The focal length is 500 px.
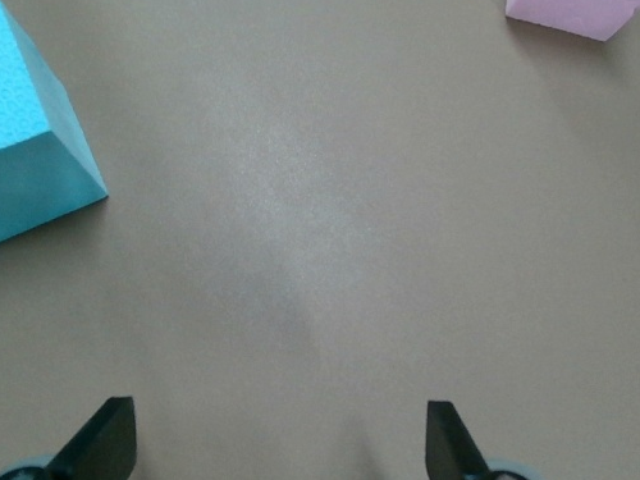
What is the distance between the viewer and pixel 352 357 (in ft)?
0.70

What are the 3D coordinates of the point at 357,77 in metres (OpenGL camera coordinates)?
(0.019, 0.083, -0.252)

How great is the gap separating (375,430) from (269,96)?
16.2 centimetres

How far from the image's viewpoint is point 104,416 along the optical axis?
0.442ft

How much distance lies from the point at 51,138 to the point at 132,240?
0.06 m

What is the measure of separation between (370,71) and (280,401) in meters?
0.17

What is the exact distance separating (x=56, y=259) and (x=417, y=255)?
16.0cm

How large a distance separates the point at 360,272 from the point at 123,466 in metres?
0.12

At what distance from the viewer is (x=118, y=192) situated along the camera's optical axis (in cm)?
22.3

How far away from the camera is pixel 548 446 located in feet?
0.69

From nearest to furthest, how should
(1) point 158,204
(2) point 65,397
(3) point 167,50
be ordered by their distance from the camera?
1. (2) point 65,397
2. (1) point 158,204
3. (3) point 167,50

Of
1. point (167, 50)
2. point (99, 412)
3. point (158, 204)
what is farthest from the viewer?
point (167, 50)

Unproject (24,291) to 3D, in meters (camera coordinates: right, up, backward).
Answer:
(-0.125, -0.022, -0.208)

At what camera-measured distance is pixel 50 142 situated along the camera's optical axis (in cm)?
16.9

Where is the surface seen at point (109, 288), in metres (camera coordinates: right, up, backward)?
(-0.090, -0.021, -0.212)

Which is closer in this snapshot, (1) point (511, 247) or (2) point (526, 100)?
(1) point (511, 247)

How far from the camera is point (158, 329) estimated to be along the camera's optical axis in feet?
0.69

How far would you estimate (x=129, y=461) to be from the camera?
0.15 meters

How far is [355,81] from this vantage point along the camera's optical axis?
25.1cm

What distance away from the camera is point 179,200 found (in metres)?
0.23

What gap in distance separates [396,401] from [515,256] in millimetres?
89

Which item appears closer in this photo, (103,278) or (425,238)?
(103,278)

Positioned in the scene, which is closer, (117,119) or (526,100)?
(117,119)
